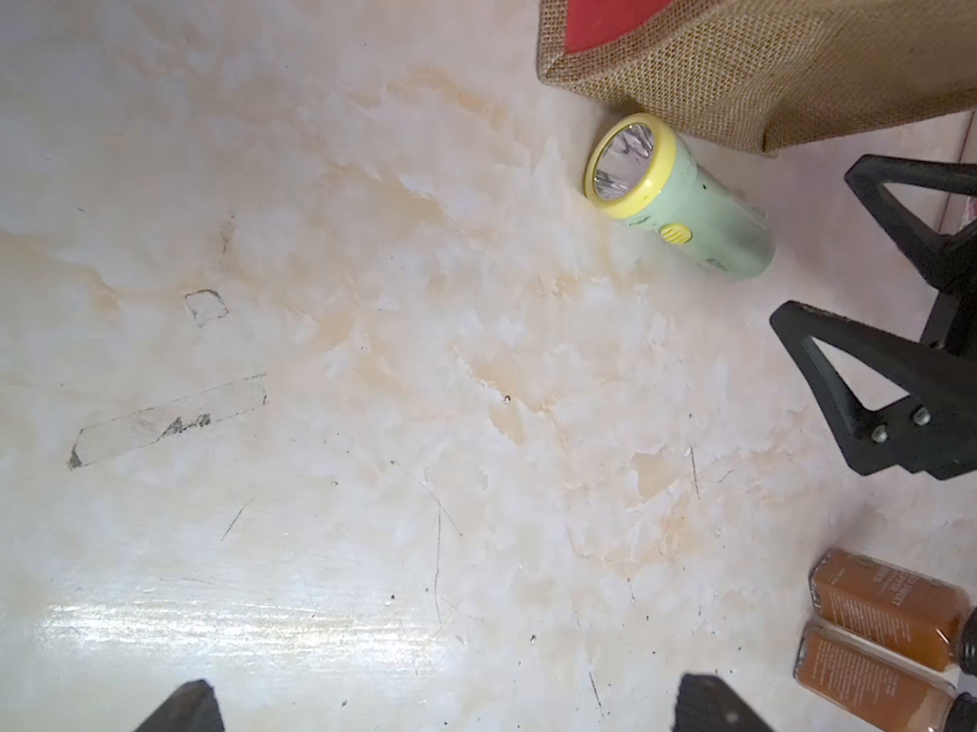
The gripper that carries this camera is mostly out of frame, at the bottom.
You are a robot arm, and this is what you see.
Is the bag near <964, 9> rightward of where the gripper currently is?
Yes
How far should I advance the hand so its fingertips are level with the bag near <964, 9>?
19.1 centimeters from the fingertips.
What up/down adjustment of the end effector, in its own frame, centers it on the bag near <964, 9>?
Go 11.2 centimeters up.
